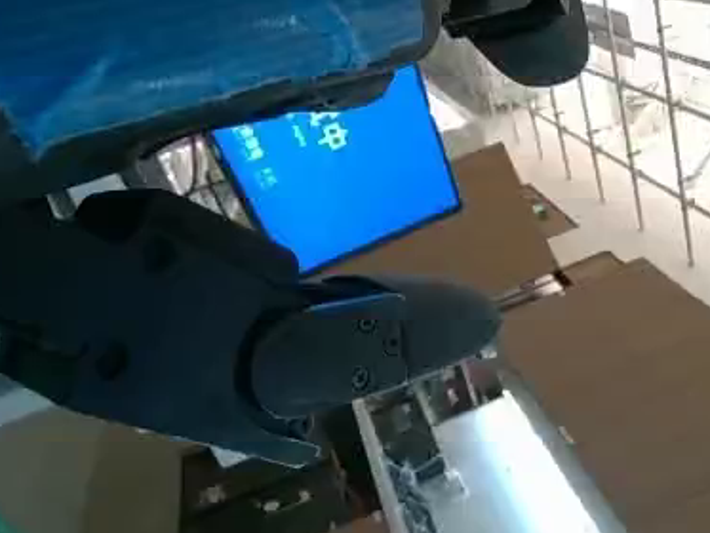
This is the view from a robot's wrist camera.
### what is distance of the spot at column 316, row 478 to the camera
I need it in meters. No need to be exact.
2.89 meters.

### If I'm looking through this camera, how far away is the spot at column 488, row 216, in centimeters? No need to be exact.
278 centimeters.

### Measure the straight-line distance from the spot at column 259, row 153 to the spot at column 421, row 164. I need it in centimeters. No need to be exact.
26 centimeters.

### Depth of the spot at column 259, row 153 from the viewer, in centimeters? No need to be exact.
111 centimeters.

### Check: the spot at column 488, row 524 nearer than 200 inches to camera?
Yep.

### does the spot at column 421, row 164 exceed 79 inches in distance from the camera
Nope.

